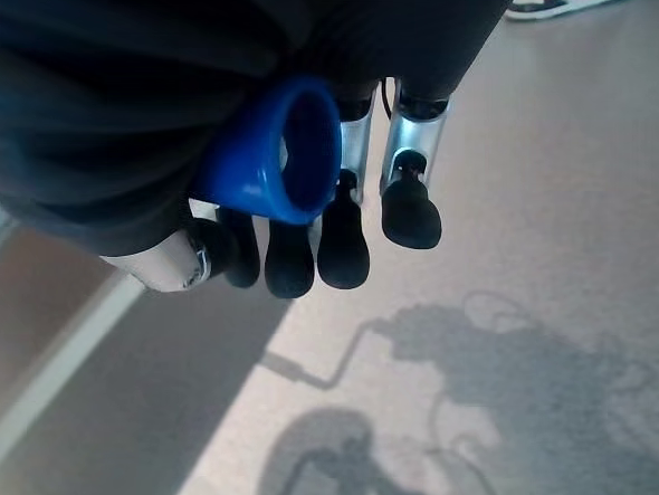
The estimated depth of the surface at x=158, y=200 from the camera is 6.6 cm.
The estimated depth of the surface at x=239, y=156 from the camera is 7.7 cm.
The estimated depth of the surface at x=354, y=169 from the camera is 13.9 cm.
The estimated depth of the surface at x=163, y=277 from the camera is 8.7 cm.
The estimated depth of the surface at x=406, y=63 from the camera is 8.7 cm.
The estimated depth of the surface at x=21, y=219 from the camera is 5.9 cm.
